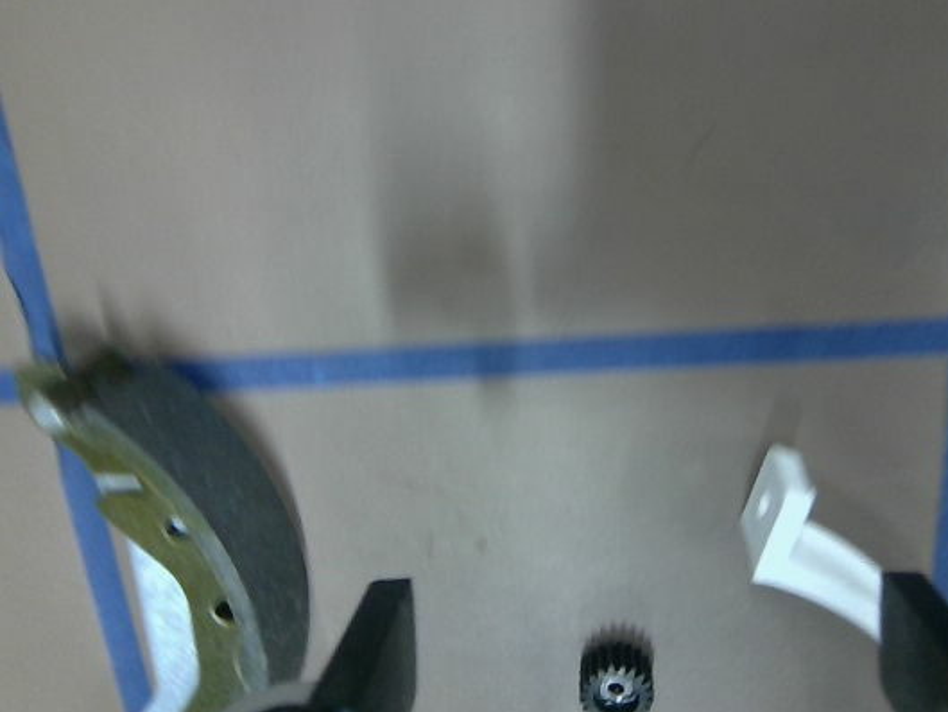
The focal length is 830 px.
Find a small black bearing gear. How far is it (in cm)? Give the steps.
Pixel: (615, 666)
Opposite edges: (581, 683), (651, 683)
Apparent size = 651 − 581 = 70 px
Physical size ≈ 2.0 cm
Distance from the camera = focal length × physical size / apparent size = 830 × 2.0 / 70 = 23.7 cm
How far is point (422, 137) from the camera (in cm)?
20.0
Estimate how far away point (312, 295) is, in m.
0.21
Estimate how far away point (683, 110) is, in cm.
19.8
